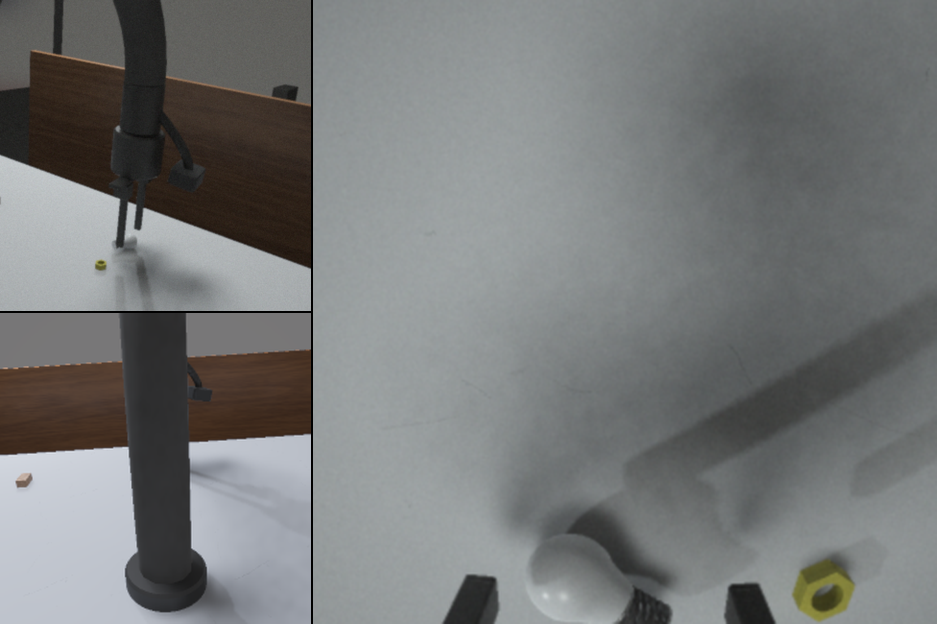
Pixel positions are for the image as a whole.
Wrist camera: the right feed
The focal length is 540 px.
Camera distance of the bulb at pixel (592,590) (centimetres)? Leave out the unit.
11.9

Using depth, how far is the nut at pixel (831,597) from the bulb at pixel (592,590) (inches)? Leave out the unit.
3.0

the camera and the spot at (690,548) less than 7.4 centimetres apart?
no

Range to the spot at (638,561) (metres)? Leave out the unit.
0.141

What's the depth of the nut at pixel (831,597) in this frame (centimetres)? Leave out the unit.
13.8

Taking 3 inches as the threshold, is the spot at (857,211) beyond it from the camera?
yes

